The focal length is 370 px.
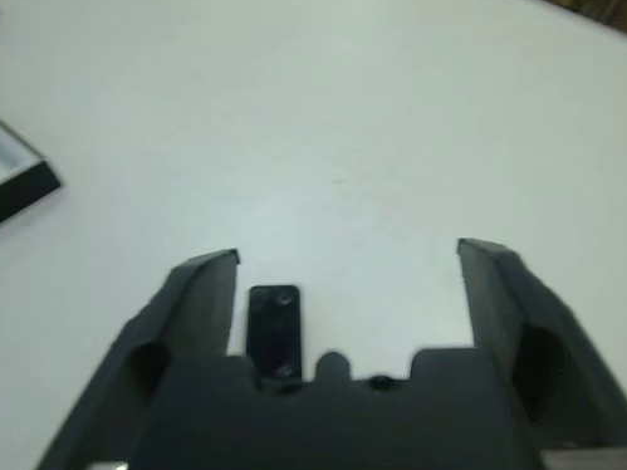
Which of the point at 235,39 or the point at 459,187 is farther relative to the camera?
the point at 235,39

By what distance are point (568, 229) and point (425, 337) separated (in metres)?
0.14

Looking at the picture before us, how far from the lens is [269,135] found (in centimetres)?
28.9

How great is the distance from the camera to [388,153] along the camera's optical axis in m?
0.28

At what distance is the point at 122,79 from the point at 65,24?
117mm

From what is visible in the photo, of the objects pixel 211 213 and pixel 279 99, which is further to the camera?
pixel 279 99

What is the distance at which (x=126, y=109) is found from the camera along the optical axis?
30.1 cm

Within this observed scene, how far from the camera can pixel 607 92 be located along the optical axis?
348 mm

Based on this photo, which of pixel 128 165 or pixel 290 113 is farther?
pixel 290 113

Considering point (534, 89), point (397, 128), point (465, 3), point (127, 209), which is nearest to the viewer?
point (127, 209)

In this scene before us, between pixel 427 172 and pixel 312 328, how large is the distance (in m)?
0.15

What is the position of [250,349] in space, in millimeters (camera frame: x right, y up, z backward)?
(-30, -55, -176)

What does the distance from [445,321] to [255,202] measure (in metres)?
0.14

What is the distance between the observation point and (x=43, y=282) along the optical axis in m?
0.21

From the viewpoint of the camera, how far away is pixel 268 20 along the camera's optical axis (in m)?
0.40

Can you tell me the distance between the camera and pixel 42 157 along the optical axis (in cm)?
23.6

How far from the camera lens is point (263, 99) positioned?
317 millimetres

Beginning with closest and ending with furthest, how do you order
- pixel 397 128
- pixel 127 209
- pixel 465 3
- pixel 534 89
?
pixel 127 209 → pixel 397 128 → pixel 534 89 → pixel 465 3

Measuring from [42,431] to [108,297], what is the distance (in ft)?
0.22

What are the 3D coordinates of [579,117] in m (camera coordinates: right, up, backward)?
(0.236, 0.105, -0.321)

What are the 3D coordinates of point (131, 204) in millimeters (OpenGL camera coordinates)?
(-112, 18, -243)

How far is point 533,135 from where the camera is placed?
0.996 feet

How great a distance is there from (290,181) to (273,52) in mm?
170
